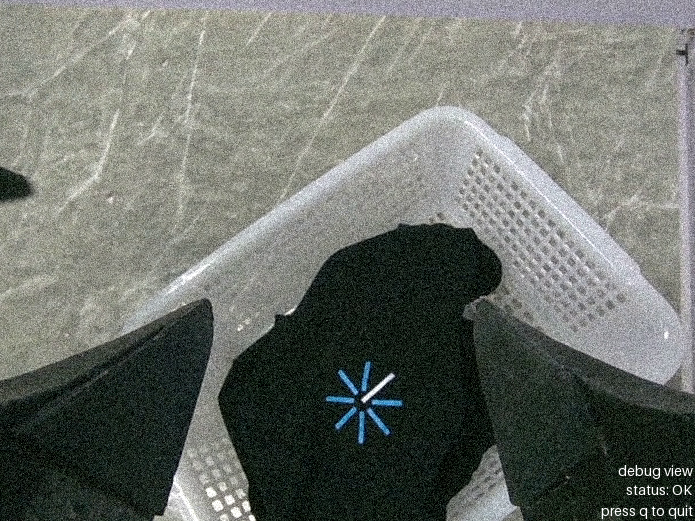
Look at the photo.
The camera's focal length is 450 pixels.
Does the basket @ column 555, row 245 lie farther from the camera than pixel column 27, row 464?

Yes

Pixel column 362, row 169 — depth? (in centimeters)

37.3

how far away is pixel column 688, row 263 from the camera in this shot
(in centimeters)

40.5

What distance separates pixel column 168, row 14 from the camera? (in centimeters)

61.4

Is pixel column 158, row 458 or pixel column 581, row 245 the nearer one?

pixel column 158, row 458

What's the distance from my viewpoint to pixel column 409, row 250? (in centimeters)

35.4

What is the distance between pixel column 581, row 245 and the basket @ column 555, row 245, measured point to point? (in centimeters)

2.5

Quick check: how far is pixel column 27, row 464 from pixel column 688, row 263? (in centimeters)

49.4

